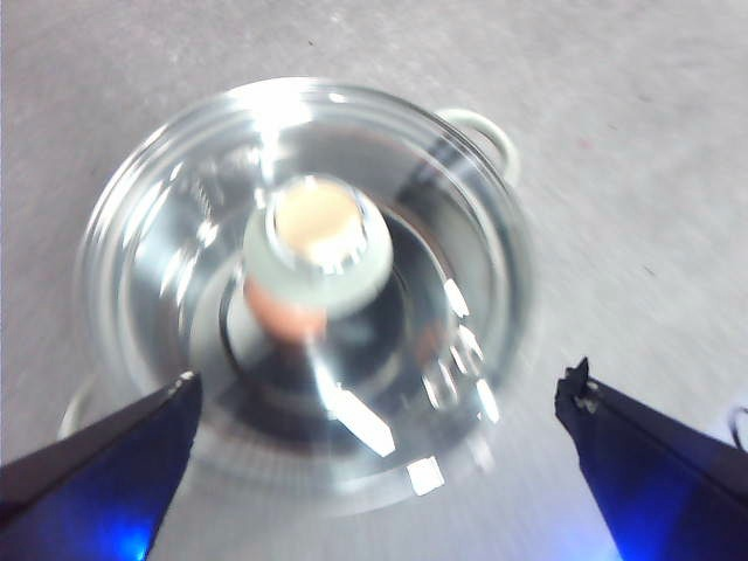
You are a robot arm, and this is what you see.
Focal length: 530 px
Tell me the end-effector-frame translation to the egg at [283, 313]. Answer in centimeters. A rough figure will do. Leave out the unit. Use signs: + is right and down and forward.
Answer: [-5, 4, 13]
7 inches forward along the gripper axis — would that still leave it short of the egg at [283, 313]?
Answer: no
